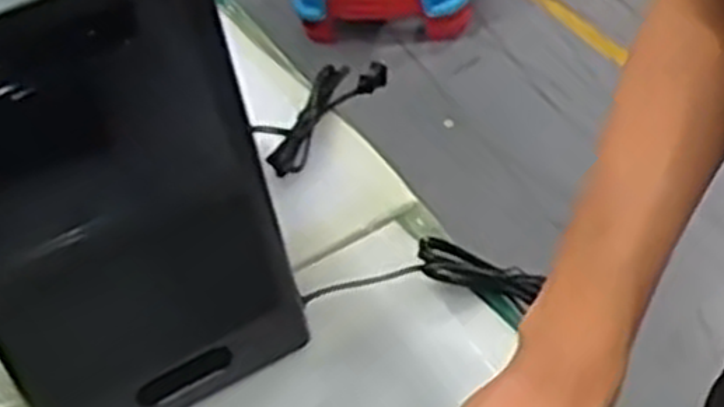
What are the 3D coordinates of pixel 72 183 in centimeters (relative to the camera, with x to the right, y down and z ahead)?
(-16.7, -1.3, 66.7)

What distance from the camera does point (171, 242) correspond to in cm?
71.8

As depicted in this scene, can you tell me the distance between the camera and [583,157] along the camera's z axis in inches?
92.02

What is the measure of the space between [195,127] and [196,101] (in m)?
0.018

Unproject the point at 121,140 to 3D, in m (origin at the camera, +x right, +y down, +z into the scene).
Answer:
(-0.140, -0.038, 0.667)

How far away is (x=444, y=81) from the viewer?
2329 mm

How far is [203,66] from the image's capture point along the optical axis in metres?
0.655

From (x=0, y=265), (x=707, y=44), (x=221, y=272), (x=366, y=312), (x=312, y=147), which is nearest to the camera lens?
(x=707, y=44)

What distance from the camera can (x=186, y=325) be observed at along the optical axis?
776mm

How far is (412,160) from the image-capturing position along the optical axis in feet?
7.202

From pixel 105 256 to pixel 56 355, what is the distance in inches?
3.22

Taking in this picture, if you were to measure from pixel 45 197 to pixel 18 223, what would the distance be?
2.1cm

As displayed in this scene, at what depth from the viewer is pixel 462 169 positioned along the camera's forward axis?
7.336 feet

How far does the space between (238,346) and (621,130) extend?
17.30 inches

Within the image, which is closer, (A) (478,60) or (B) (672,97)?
(B) (672,97)

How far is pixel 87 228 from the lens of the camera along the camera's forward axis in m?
0.689

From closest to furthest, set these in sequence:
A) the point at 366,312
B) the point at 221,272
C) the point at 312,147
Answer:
the point at 221,272, the point at 366,312, the point at 312,147

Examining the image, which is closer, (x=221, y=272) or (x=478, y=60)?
(x=221, y=272)

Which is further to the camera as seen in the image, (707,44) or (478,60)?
(478,60)

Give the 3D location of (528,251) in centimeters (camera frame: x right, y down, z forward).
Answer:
(34.0, 9.7, 220.9)

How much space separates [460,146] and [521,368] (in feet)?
5.932

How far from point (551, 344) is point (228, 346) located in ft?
1.297

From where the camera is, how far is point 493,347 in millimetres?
825
